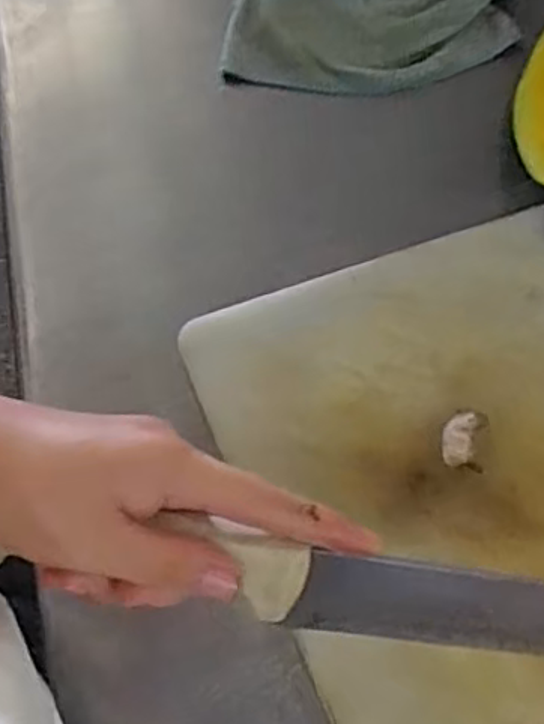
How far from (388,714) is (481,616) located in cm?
7.9

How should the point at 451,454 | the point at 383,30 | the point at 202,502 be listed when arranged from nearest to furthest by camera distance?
the point at 202,502
the point at 451,454
the point at 383,30

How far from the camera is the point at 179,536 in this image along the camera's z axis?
297 millimetres

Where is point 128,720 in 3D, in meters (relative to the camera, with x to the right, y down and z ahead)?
(-0.062, 0.153, 0.362)

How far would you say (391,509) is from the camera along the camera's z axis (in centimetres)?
38.9

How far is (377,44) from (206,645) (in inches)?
14.45

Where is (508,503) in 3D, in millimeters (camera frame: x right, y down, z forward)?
(110, 66, 397)

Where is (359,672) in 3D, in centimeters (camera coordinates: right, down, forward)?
(3.7, 13.3, 36.6)

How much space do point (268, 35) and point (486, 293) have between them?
0.215 m

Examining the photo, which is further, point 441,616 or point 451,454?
point 451,454

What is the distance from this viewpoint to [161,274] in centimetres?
45.4

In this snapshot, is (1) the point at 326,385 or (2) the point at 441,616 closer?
(2) the point at 441,616

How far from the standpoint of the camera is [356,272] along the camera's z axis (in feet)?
1.494

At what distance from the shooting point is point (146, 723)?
14.25 inches

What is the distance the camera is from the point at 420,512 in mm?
388

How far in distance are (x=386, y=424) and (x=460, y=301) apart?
87 millimetres

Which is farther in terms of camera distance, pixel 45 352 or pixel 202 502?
pixel 45 352

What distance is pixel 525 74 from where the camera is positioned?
52.4 cm

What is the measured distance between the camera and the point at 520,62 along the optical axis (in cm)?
53.2

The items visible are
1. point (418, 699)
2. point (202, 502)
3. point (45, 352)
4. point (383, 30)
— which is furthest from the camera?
point (383, 30)

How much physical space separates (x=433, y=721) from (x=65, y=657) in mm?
160

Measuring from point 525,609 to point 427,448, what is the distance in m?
0.113

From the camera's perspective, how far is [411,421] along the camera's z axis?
0.416m
